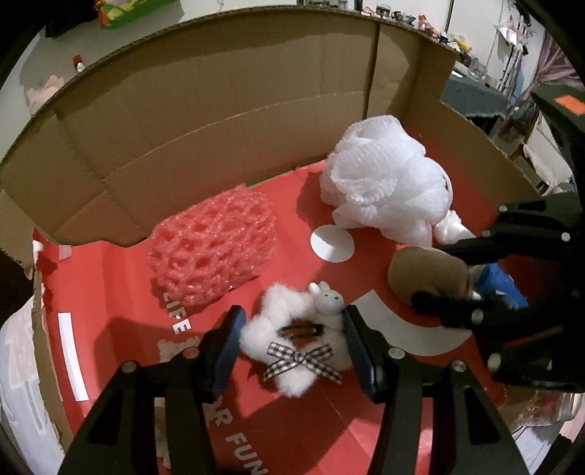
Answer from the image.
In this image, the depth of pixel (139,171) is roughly 11.2 centimetres.
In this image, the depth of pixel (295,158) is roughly 17.6 centimetres.
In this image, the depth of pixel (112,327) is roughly 10.4 centimetres.
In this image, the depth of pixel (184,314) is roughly 13.1 centimetres.
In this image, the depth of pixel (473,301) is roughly 8.9 centimetres.
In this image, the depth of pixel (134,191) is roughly 12.0 centimetres.
